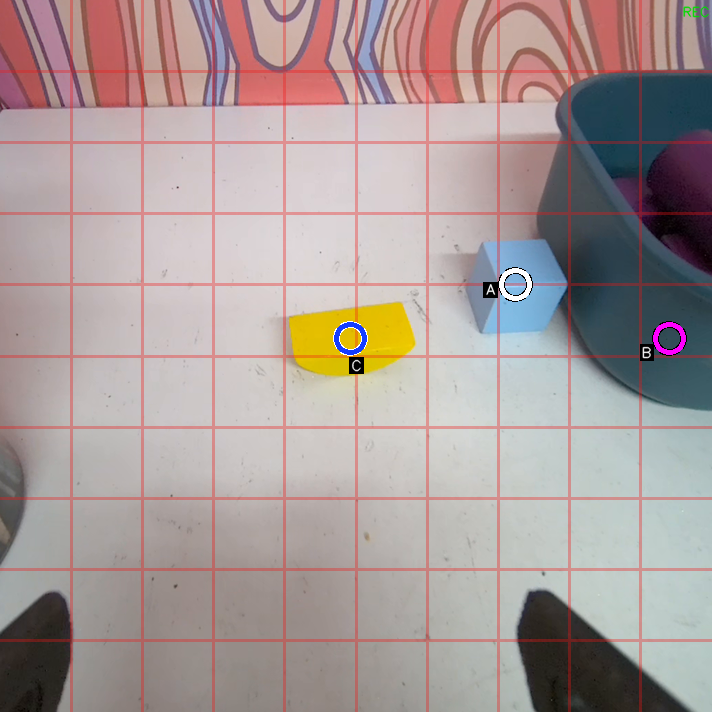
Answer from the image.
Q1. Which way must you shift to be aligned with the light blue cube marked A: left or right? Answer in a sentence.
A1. In the photo, the light blue cube marked A is found to the right of the gripper.

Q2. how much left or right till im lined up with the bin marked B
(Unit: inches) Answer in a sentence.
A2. In the left-right direction, the bin marked B is displaced from the claw by 5.3in right.

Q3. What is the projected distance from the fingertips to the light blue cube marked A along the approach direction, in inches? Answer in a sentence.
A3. The approach-axis offset between the TCP and the light blue cube marked A is 5.0in.

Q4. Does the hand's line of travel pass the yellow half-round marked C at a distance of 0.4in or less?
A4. no

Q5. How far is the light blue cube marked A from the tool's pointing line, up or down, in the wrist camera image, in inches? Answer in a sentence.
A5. Measured in the wrist cam image, the light blue cube marked A's vertical distance from the end effector's aim line is 1.0in up.

